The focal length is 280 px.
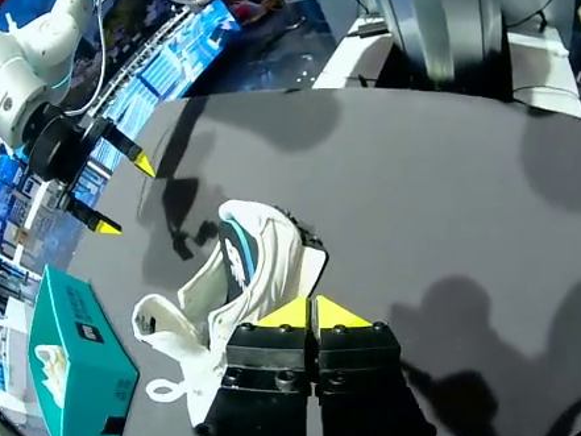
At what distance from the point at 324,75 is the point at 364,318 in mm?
799

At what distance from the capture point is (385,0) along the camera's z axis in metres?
0.515

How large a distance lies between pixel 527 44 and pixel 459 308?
2.866ft

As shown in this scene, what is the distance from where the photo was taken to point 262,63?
2238 mm

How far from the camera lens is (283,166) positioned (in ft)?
1.393

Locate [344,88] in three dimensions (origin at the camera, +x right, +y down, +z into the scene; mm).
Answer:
(89, -222, 439)

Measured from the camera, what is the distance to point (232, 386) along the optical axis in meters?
0.071

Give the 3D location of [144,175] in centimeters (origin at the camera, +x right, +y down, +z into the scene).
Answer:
(-39.5, -10.4, 66.9)

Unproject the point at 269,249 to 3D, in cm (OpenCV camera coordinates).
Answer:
(-2.0, 2.9, 25.9)

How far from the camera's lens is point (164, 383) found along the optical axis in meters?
0.359

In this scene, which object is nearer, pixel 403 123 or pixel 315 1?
pixel 403 123

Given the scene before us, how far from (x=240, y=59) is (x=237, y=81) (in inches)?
17.60

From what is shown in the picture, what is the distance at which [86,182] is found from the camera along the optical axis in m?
2.232

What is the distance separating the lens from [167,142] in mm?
680

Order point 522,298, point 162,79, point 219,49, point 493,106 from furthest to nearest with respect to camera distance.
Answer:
point 219,49
point 162,79
point 493,106
point 522,298

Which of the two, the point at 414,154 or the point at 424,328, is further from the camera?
the point at 414,154

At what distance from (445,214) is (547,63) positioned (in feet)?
2.320

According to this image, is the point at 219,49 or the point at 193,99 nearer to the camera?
the point at 193,99

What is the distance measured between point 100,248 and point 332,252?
0.672 m

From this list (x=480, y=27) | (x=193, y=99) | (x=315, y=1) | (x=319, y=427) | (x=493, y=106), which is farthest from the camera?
(x=315, y=1)

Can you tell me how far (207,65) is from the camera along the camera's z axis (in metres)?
2.407

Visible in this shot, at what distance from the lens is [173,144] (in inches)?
26.01

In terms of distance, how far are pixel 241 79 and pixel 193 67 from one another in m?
0.548
